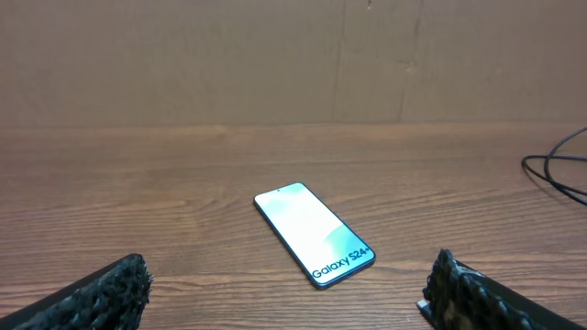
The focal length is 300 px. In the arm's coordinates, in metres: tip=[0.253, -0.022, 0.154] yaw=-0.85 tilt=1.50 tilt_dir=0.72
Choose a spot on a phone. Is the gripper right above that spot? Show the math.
Phone: pixel (314, 235)
Spot straight below the gripper: below the picture
Gap right in the picture: about 0.028 m
Gap up in the picture: about 0.183 m
Picture right, in the arm's axes = (cos(yaw), sin(yaw)) = (cos(-0.85), sin(-0.85)) = (0.660, -0.751)
Picture up, in the arm's axes = (-sin(yaw), cos(yaw)) = (0.751, 0.660)
Move = gap right * picture right + gap up * picture up = 0.028 * (0.660, -0.751) + 0.183 * (0.751, 0.660) = (0.156, 0.100) m
Goal = tip + move = (0.253, -0.022) + (0.156, 0.100) = (0.409, 0.078) m
Length of the move = sqrt(0.156^2 + 0.100^2) = 0.185 m
Lined up (within 0.02 m)? 0.185 >= 0.02, so no
